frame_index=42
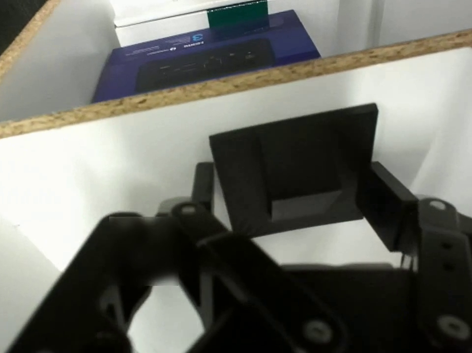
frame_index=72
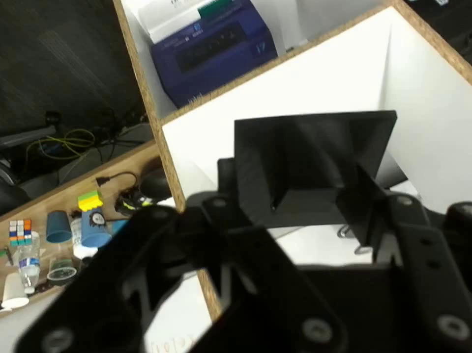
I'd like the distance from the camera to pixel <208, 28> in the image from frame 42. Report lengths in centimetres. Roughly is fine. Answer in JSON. {"result_cm": 41}
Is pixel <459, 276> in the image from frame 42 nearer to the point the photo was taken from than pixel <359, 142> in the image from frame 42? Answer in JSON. {"result": true}
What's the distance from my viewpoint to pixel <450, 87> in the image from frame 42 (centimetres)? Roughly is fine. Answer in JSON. {"result_cm": 14}
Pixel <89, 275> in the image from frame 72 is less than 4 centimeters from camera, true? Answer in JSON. {"result": false}
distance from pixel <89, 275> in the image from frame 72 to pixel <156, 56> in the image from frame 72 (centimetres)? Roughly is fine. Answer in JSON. {"result_cm": 60}
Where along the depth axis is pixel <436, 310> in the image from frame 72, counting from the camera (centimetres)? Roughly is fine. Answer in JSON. {"result_cm": 7}
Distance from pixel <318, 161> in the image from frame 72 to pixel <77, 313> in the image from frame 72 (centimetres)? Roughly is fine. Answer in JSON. {"result_cm": 11}
